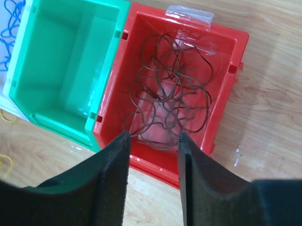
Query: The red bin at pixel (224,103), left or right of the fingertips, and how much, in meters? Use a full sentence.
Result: With respect to the gripper tips, the lateral displacement of the red bin at pixel (224,103) is 0.060 meters right.
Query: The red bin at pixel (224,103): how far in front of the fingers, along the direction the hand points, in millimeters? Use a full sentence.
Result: Counting only the direction the gripper points, the red bin at pixel (224,103) is ahead of the jaw tips by 67 millimeters.
